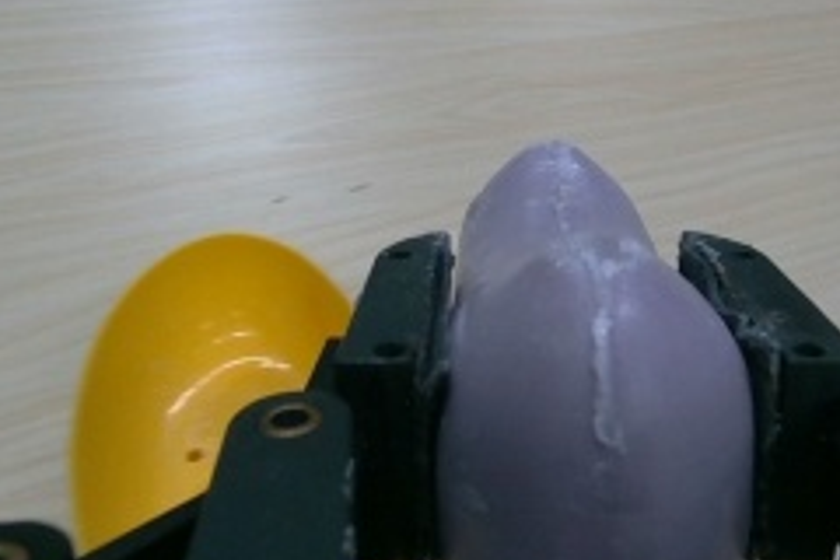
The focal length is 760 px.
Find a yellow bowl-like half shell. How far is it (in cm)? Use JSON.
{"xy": [197, 362], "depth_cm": 22.5}
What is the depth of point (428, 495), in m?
0.08
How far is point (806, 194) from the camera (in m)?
0.36
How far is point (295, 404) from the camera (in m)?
0.07
